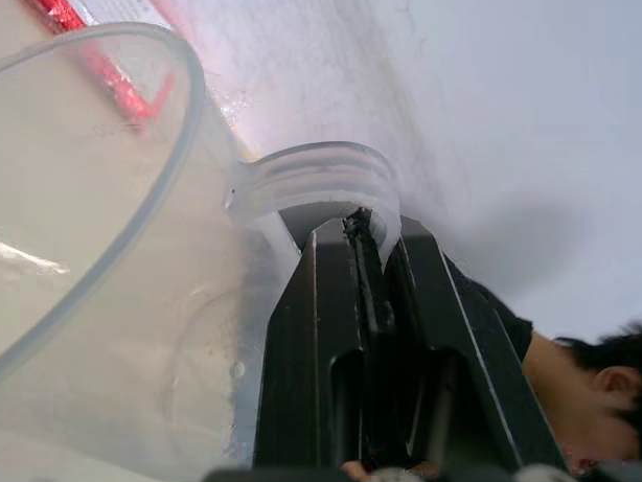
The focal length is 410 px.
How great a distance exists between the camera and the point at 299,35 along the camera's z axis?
56.2cm

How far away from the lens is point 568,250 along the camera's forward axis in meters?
0.856

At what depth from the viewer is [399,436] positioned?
2.65 inches

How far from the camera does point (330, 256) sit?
0.068m

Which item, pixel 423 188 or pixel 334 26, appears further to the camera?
pixel 423 188

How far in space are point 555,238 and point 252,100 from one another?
2.175ft

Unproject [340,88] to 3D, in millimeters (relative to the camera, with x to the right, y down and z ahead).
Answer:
(30, -239, 638)

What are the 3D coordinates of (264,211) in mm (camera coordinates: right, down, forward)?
(-11, -6, 81)

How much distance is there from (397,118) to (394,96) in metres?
0.043

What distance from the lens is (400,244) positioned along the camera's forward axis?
7.1cm

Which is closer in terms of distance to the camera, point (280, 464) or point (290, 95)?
point (280, 464)

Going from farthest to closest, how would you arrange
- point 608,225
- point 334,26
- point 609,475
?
point 608,225, point 334,26, point 609,475

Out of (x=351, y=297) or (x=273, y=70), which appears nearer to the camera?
(x=351, y=297)

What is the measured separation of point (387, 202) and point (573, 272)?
3.238 feet

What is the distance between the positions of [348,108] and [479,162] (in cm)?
27.1

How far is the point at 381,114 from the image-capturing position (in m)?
0.682

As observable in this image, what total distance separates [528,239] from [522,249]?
0.029m

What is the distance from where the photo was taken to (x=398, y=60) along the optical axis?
603 mm

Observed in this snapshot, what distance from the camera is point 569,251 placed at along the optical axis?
85.8cm

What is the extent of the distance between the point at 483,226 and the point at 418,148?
9.50 inches

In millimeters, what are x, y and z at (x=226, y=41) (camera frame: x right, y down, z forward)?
(-128, -271, 551)

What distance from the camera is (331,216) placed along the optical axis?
82 mm

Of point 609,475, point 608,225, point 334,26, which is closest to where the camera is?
point 609,475
